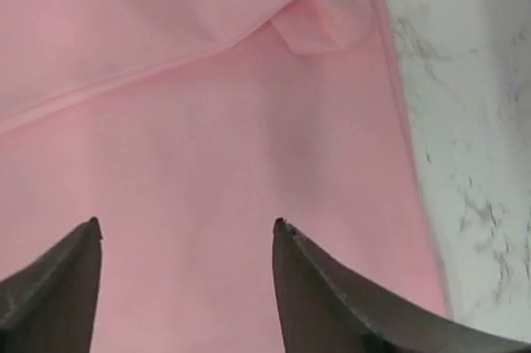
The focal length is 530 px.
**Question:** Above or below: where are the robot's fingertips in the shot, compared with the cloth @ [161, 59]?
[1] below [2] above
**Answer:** 1

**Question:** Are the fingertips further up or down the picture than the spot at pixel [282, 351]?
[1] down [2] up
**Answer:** 2

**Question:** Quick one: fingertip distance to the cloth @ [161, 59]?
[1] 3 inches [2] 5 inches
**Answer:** 2

